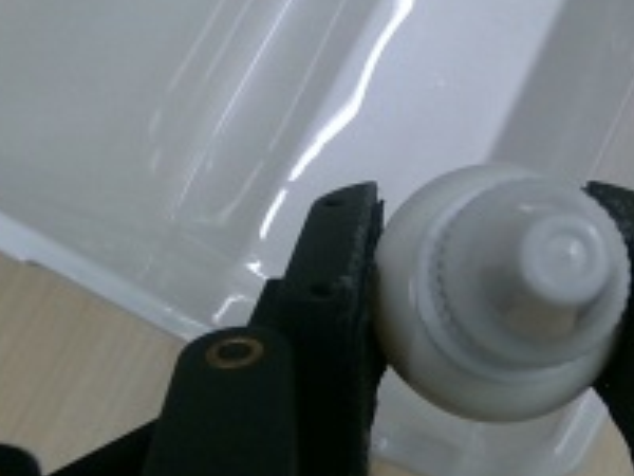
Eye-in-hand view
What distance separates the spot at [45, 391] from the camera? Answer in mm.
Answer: ~298 mm
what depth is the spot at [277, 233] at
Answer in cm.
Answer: ~28.6 cm
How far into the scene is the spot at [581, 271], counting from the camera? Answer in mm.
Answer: ~69 mm
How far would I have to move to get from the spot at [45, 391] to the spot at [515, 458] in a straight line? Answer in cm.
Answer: ~22.0 cm
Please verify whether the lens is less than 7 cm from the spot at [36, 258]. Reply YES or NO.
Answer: NO
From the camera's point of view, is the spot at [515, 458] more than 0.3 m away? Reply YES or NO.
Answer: NO
